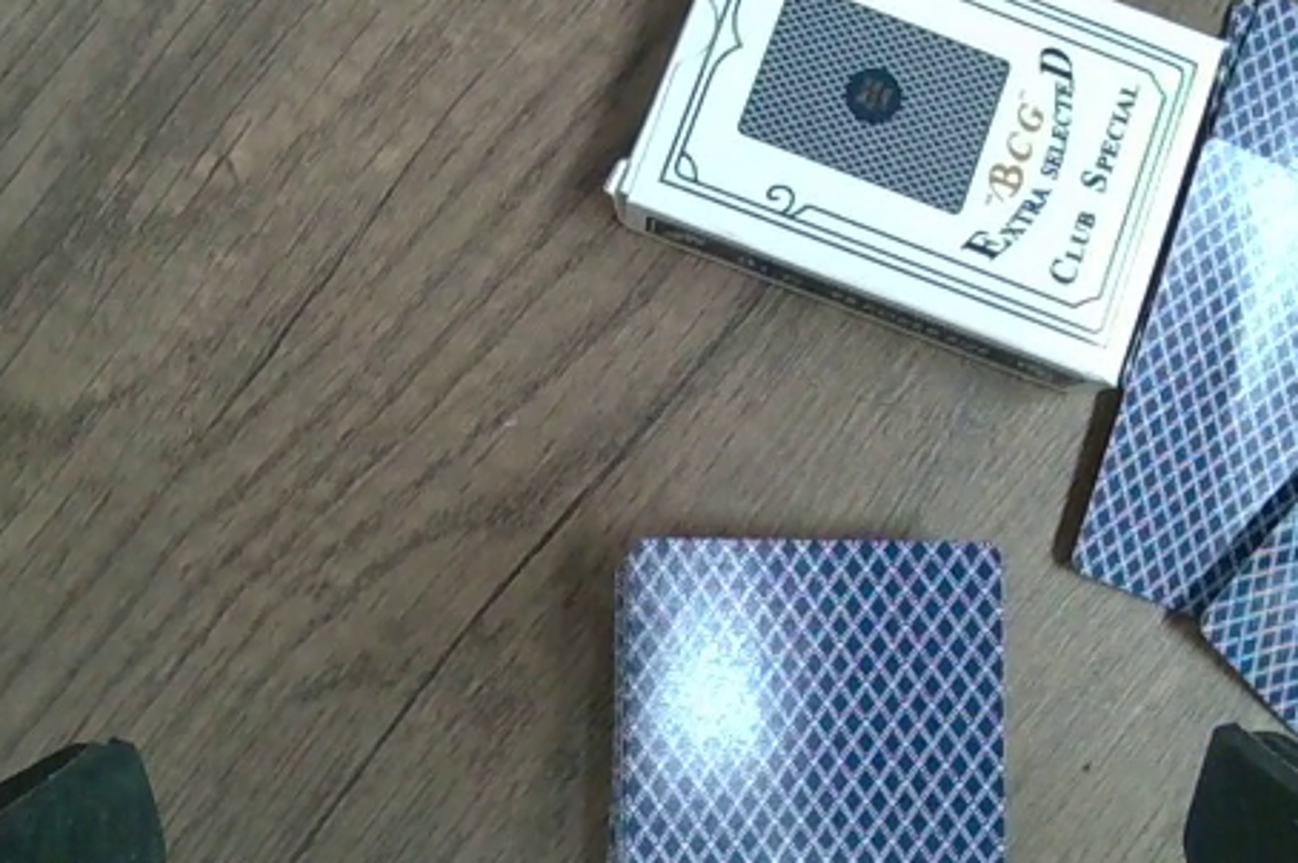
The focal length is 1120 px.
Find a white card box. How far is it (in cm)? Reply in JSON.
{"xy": [933, 135], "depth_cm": 18.8}
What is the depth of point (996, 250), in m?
0.187
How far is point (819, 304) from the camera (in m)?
0.205
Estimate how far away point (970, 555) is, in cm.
18.5
